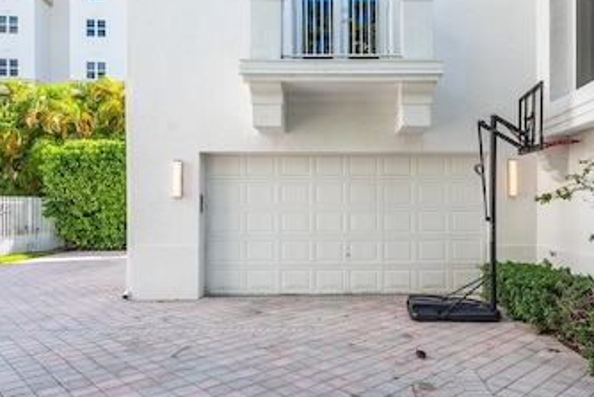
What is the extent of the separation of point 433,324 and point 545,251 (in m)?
2.30

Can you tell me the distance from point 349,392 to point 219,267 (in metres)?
4.30

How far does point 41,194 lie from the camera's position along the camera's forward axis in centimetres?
1600

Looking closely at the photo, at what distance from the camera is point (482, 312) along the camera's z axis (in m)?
6.14

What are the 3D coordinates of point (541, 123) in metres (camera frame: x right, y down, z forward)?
(3.23, -0.98, 6.36)

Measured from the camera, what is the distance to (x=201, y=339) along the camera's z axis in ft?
19.0

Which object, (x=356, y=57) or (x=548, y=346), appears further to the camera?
(x=356, y=57)

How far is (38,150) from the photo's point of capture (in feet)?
51.8

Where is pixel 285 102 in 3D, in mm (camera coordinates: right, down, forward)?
(-115, -1405, 7558)

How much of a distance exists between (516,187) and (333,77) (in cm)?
317

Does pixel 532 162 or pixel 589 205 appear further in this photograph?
pixel 532 162

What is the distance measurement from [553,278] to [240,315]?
397 centimetres

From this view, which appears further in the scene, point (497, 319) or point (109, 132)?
point (109, 132)

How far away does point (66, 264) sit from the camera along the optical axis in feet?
40.3

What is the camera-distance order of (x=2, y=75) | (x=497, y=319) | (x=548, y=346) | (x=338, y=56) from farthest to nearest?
1. (x=2, y=75)
2. (x=338, y=56)
3. (x=497, y=319)
4. (x=548, y=346)

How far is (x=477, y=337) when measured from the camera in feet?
18.0

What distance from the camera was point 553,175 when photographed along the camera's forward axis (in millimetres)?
6812

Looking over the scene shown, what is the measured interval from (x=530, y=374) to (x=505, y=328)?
1.51m

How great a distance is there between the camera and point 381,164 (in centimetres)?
781

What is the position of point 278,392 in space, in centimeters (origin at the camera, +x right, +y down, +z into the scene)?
(-13, 160, 419)

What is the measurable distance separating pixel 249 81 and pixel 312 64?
86cm

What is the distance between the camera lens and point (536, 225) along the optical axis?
7299 millimetres

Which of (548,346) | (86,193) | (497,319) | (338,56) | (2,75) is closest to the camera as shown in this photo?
(548,346)
